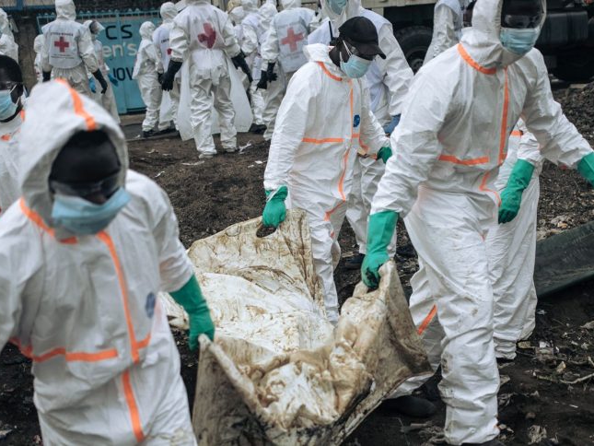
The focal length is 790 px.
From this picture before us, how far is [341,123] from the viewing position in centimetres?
461

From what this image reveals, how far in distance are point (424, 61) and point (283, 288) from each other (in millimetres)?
7567

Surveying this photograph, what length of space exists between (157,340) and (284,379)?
77cm

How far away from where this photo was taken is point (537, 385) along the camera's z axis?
4043 millimetres

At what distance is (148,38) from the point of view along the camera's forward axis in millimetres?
13304

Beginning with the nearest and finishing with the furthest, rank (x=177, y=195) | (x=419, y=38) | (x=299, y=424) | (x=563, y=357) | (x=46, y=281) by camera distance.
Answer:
(x=46, y=281) → (x=299, y=424) → (x=563, y=357) → (x=177, y=195) → (x=419, y=38)

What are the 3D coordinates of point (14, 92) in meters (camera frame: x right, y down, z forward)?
(-1.42, -0.65, 3.95)

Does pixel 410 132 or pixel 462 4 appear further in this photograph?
pixel 462 4

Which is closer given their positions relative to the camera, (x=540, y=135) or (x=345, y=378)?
(x=345, y=378)

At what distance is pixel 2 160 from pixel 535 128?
2566mm

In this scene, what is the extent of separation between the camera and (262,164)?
28.6 ft

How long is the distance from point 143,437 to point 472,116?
1.89 metres

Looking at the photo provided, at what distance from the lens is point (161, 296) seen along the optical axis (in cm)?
415

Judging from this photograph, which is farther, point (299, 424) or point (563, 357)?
point (563, 357)

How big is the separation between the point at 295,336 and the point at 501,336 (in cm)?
131

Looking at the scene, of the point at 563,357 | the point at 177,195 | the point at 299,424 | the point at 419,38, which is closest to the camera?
the point at 299,424

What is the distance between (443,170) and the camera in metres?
3.35

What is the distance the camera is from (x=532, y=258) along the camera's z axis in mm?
4461

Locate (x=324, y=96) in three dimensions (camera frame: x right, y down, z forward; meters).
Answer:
(0.16, -0.72, 4.50)

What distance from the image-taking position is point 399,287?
10.8 feet

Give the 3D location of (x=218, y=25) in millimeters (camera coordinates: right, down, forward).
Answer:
(-939, -2370, 9432)

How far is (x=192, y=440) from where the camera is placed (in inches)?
91.5

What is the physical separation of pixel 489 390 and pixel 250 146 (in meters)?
7.32
